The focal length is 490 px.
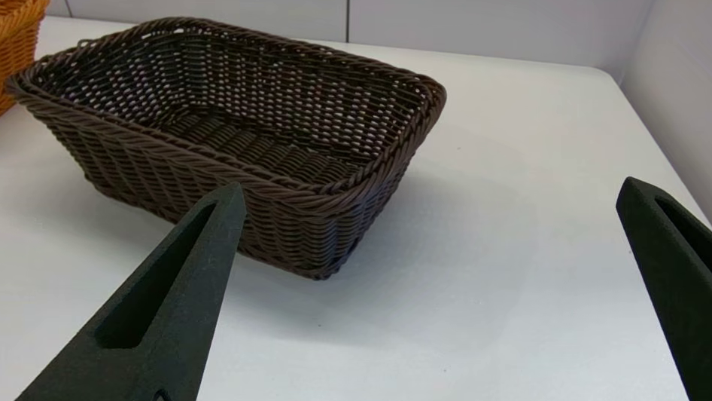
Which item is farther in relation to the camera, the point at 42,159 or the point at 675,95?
the point at 675,95

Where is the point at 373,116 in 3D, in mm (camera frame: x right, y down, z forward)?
(17, -75, 438)

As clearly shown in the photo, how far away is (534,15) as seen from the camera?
64.8 centimetres

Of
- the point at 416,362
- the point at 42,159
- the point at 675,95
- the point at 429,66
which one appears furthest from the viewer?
the point at 429,66

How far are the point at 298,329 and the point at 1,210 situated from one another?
273 mm

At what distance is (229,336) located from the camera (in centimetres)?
30.9

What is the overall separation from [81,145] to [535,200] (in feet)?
1.216

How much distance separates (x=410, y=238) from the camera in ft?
1.269

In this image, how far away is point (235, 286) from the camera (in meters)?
0.343

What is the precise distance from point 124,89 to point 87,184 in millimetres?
90

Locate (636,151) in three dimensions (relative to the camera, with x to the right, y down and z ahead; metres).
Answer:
(0.303, -0.052, 0.506)

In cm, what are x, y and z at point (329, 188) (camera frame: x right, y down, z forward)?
(-1.5, -0.7, 28.9)

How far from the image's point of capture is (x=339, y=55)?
0.436 meters

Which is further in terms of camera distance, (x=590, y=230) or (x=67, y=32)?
(x=67, y=32)

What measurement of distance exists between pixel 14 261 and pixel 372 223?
10.30 inches

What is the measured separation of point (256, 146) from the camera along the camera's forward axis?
18.83 inches

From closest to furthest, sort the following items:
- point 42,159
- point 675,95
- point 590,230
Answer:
point 590,230, point 42,159, point 675,95

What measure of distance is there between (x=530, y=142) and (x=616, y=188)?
102 millimetres

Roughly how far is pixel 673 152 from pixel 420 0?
1.215 ft

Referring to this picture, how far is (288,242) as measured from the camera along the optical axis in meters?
0.325

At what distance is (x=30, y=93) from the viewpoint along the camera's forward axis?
353 mm

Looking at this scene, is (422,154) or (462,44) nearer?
(422,154)

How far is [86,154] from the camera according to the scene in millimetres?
376
